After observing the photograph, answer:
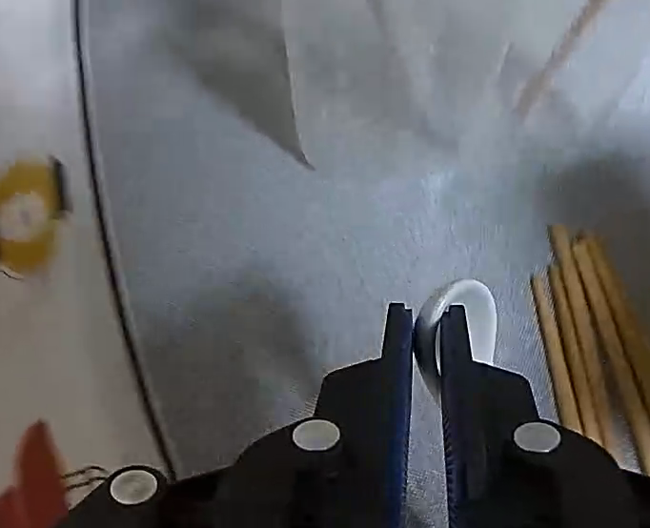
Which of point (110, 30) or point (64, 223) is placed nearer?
point (64, 223)

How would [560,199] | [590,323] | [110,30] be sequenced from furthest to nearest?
[110,30] > [560,199] > [590,323]

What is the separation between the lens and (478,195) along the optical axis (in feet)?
0.847

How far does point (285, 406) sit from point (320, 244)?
0.232 feet

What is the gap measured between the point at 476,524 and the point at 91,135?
0.262 metres

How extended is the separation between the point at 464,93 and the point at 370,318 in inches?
4.73

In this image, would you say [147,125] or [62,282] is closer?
[62,282]

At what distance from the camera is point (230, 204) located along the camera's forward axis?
25.9 centimetres

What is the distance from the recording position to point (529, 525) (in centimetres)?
6.8

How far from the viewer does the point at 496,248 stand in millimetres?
249

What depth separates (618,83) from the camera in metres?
0.275

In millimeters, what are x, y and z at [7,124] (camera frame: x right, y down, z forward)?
(-166, -63, 263)

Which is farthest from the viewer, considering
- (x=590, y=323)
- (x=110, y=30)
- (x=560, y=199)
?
(x=110, y=30)

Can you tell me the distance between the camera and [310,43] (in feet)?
0.627

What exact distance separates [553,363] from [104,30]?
10.97 inches

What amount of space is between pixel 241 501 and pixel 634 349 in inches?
8.23

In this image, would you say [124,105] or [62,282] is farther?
[124,105]

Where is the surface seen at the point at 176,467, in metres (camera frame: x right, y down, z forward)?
(-0.060, 0.081, 0.218)

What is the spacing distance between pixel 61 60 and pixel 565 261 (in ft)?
0.900

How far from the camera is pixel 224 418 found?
8.88 inches

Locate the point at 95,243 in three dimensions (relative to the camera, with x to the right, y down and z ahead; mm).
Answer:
(-103, -6, 250)

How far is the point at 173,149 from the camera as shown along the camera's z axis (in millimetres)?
269

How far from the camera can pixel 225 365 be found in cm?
23.4
